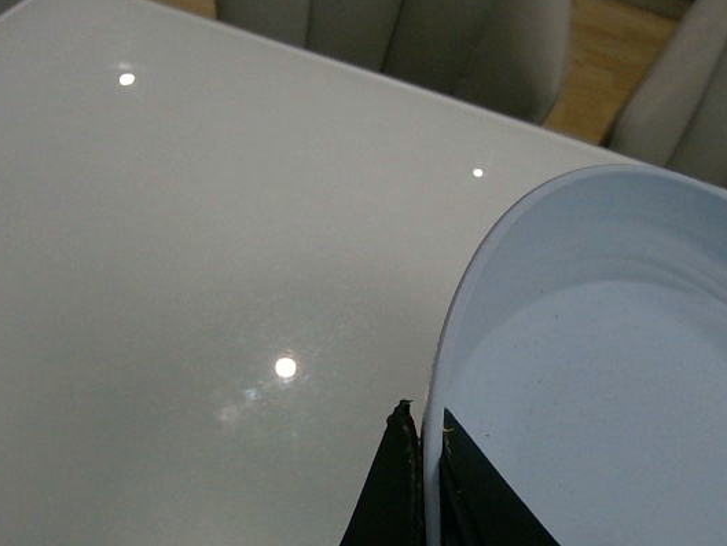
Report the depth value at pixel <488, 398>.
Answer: 12.4 cm
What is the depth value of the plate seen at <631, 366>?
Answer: 14.9 cm
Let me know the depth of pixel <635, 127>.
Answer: 67.8 cm
